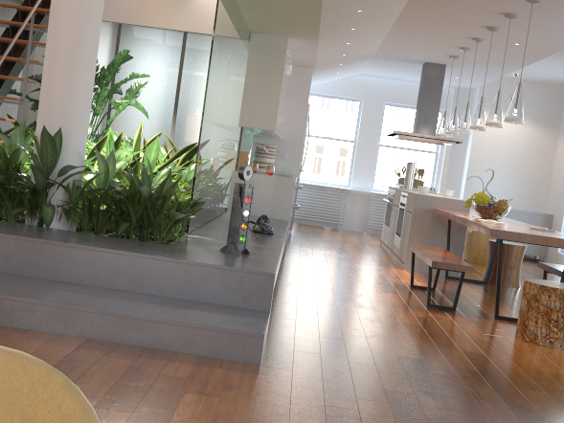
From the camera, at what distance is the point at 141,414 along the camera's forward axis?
3.08 m

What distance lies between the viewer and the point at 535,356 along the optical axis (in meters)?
5.32

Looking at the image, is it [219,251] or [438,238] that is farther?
[438,238]

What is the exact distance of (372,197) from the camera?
14030 mm

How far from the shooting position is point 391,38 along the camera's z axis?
973 cm

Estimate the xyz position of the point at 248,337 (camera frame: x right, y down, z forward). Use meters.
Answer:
(-0.16, 0.61, 4.08)

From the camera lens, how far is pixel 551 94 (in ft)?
43.7

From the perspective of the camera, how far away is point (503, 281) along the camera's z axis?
29.3ft

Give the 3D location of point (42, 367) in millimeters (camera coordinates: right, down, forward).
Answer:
(-273, 178, 956)

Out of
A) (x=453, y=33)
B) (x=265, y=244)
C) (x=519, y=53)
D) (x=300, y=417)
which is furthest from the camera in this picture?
(x=519, y=53)

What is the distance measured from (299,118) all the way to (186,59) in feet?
7.54

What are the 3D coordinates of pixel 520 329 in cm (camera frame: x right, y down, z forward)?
(163, 81, 587)

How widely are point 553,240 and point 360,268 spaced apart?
9.24ft

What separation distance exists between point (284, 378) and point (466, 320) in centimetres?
282

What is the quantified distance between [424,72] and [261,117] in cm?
325

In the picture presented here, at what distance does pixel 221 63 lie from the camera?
669 cm

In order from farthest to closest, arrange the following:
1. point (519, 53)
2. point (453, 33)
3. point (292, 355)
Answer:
point (519, 53)
point (453, 33)
point (292, 355)

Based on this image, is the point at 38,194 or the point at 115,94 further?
the point at 115,94

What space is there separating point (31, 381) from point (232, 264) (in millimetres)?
3828

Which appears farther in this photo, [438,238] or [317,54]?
[317,54]

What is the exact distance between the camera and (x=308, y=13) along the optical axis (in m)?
7.33

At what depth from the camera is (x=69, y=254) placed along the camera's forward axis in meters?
4.68

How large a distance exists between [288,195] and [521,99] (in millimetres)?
2905
